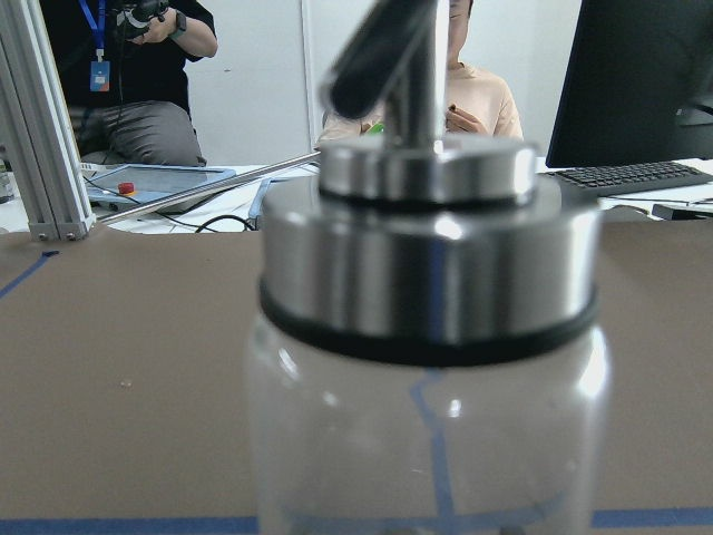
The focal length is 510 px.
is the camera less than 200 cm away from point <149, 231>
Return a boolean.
true

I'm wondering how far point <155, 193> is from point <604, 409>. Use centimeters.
90.0 cm

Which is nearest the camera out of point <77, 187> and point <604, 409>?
point <604, 409>

